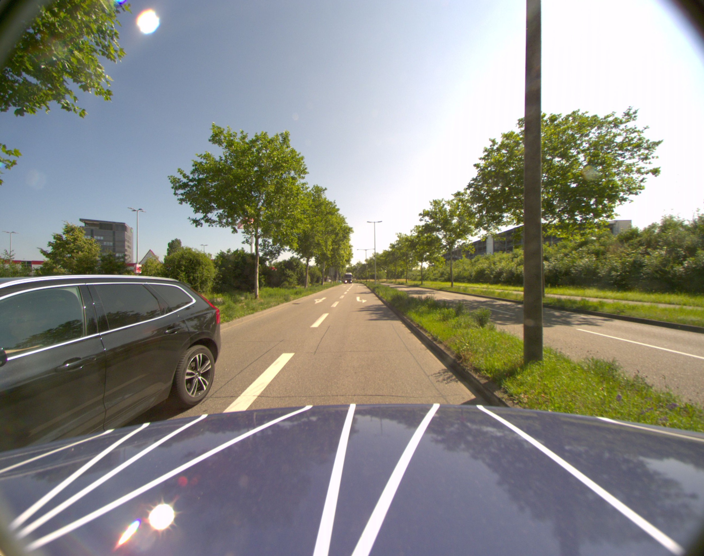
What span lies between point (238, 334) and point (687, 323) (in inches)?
554

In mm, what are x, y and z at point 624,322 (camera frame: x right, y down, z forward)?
(9748, 1480, 8875)

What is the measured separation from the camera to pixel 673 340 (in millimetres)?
6654

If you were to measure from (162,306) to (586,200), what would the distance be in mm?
16659

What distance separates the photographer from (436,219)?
30764 millimetres

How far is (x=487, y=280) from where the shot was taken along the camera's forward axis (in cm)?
4296

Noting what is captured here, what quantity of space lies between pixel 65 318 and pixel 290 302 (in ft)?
48.4

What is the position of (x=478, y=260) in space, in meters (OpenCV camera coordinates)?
(29.64, -4.74, 58.44)

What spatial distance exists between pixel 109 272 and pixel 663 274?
36.2 meters

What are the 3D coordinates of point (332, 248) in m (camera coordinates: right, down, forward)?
(-3.31, -5.16, 39.90)

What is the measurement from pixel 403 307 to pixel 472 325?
4449 mm

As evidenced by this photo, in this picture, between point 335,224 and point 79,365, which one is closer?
point 79,365

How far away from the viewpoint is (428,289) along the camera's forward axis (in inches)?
1277

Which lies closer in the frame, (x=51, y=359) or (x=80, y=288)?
(x=51, y=359)

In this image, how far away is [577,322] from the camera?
30.1 feet

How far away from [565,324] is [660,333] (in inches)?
87.5

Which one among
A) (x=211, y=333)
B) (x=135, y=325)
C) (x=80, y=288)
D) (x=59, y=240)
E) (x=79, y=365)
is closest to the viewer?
(x=79, y=365)

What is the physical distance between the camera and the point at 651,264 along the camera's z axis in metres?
18.9

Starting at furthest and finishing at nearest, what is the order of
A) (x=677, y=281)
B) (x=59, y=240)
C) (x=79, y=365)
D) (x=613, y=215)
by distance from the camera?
1. (x=59, y=240)
2. (x=677, y=281)
3. (x=613, y=215)
4. (x=79, y=365)

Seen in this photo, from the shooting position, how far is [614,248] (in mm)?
25561

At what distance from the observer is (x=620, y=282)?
2088cm

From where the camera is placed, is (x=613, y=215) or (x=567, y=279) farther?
(x=567, y=279)

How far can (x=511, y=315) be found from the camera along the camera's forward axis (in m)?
10.9
